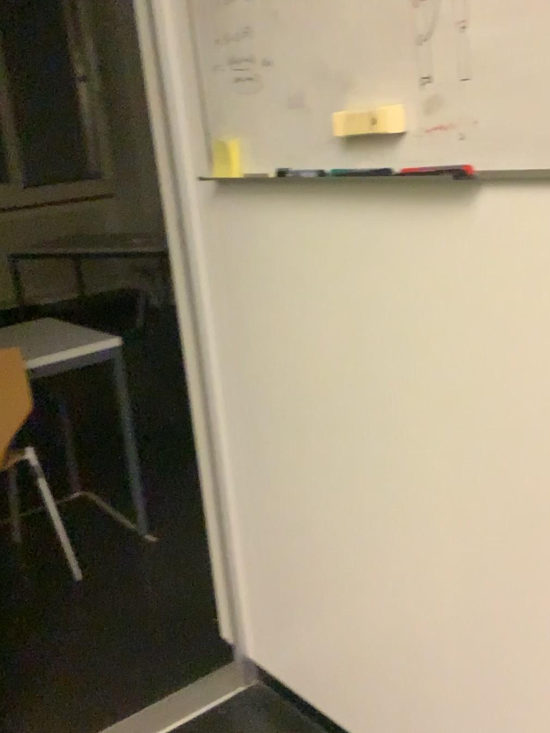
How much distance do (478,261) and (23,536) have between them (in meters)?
2.33

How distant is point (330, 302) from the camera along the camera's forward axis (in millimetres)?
1643

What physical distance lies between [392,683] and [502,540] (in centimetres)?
54

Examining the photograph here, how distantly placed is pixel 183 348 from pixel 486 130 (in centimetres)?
107

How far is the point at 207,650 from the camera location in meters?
2.45

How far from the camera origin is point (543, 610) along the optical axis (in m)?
1.39

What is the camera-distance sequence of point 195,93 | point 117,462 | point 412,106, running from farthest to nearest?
point 117,462 > point 195,93 > point 412,106

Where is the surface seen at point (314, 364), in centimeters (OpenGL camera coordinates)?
(8, 0, -173)

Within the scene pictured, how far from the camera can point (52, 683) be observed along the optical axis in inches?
93.7

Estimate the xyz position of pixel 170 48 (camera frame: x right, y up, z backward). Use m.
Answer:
(-0.21, 0.64, -1.76)

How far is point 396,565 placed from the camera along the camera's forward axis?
1678 mm

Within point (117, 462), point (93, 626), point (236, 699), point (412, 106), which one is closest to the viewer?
point (412, 106)

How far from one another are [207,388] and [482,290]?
911mm

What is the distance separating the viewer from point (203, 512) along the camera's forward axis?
87.1 inches

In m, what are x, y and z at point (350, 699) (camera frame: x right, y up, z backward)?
(0.17, -0.73, -1.96)

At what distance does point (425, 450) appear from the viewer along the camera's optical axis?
4.99 feet

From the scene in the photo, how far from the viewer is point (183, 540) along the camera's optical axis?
10.1 feet

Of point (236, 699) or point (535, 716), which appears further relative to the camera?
point (236, 699)

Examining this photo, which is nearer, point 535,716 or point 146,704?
point 535,716

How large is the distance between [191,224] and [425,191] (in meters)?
0.70

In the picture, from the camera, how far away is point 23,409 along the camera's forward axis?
277 centimetres

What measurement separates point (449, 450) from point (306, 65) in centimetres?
71
